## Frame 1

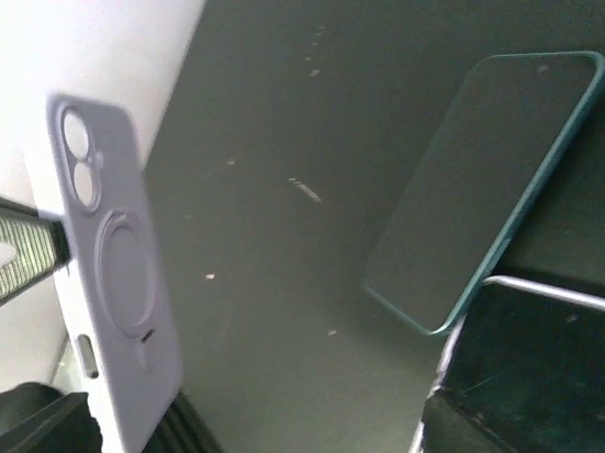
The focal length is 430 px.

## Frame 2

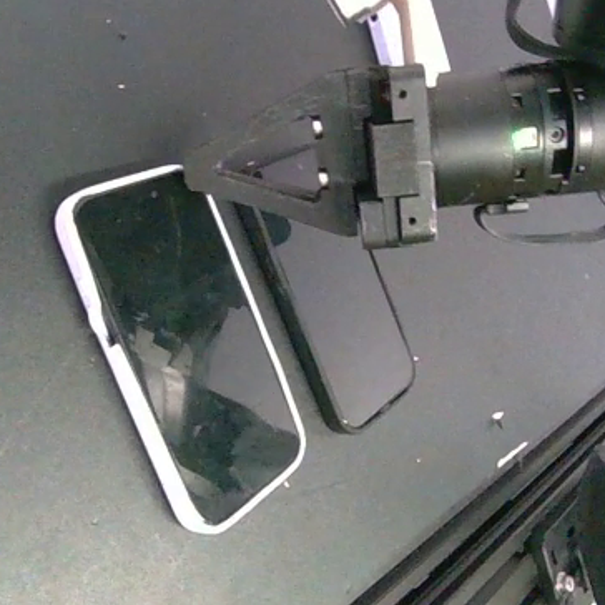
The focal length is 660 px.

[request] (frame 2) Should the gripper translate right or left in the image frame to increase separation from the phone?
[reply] right
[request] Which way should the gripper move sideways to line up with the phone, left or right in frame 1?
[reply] right
